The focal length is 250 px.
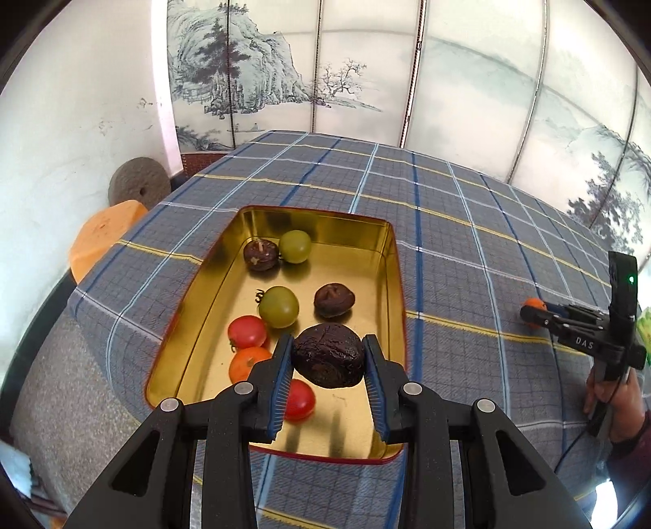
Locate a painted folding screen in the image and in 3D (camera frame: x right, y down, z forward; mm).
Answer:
(366, 73), at (161, -820, 760)

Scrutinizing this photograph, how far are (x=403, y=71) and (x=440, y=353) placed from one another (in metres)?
0.97

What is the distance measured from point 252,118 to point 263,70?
28.4 centimetres

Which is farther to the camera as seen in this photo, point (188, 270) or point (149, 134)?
point (149, 134)

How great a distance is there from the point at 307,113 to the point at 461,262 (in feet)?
3.62

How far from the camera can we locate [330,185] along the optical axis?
0.41m

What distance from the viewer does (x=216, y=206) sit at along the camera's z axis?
1.167 ft

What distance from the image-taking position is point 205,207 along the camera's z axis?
35.3cm

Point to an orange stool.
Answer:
(102,239)

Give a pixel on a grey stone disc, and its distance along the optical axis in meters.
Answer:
(138,186), 1.122 meters

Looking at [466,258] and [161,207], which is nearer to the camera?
[466,258]

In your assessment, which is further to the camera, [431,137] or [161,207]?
[431,137]

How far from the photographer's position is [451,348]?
21.5cm

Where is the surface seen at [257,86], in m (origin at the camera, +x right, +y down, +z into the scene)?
(-0.354, -0.968, 0.974)

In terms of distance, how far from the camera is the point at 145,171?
1.14m

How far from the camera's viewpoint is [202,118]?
45.34 inches

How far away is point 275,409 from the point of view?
0.07 m

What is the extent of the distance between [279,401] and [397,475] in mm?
141

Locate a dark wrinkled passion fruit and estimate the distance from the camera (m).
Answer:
[329, 354], 0.099 m

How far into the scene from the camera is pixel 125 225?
57.7 cm

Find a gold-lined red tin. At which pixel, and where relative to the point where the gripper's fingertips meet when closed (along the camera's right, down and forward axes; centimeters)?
(392, 260), offset (6.5, -5.0, 11.0)

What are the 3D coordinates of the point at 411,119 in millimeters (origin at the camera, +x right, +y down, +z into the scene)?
(327, -601, 786)

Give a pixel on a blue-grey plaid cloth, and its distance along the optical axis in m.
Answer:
(447, 227), 0.356 m
